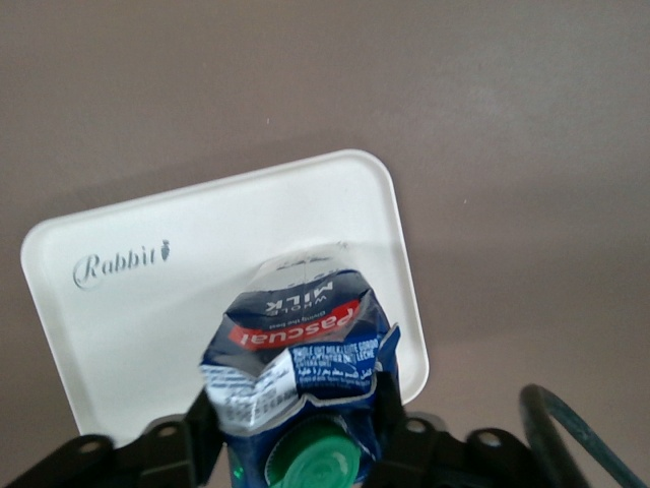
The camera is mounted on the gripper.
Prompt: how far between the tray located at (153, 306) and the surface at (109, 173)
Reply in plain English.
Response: The tray located at (153, 306) and the surface at (109, 173) are 113 mm apart.

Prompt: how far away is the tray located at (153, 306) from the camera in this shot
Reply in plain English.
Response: The distance between the lens and the tray located at (153, 306) is 322 mm.

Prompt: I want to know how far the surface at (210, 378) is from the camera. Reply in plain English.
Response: The estimated depth of the surface at (210, 378) from the camera is 124 mm.

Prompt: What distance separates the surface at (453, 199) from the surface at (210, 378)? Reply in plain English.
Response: The vector from the surface at (453, 199) to the surface at (210, 378) has a length of 255 mm.

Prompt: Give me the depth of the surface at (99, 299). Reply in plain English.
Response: Along the camera's viewing axis, the surface at (99, 299) is 320 mm out.

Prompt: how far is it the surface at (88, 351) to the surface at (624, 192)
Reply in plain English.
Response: The surface at (624, 192) lies at a distance from the surface at (88, 351) of about 465 mm.

